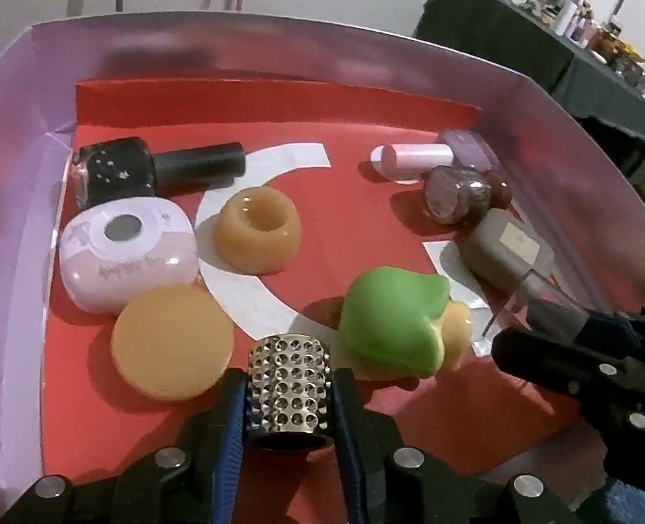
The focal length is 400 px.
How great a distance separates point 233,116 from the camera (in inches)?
8.09

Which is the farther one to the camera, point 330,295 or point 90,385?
point 330,295

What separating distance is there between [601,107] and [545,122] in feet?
4.202

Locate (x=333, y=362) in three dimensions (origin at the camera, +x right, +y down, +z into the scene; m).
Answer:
(0.004, 0.036, 0.142)

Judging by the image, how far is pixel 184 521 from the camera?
0.060 m

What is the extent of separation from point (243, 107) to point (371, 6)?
1400 millimetres

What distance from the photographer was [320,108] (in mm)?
220

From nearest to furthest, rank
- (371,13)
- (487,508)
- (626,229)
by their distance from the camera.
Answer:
(487,508) < (626,229) < (371,13)

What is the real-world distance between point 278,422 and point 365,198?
0.136m

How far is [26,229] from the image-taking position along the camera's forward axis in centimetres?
13.7

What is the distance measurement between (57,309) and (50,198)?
0.061 m

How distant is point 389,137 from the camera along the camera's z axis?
0.790 feet

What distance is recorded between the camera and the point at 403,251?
7.53 inches

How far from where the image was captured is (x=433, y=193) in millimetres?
204

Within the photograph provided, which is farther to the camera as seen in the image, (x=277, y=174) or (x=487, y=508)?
(x=277, y=174)

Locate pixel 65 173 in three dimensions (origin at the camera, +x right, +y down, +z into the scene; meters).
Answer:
(-0.123, -0.045, 0.162)

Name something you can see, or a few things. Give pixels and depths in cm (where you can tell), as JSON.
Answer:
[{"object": "black nail-polish bottle", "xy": [161, 168], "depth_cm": 15.6}, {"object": "pink case", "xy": [129, 252], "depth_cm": 12.1}, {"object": "orange disc", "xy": [172, 343], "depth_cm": 11.1}, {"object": "orange ring", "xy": [258, 229]}, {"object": "clear tube", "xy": [523, 301]}, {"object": "studded silver cylinder", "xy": [288, 393], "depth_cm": 10.3}]

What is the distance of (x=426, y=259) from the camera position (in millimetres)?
193
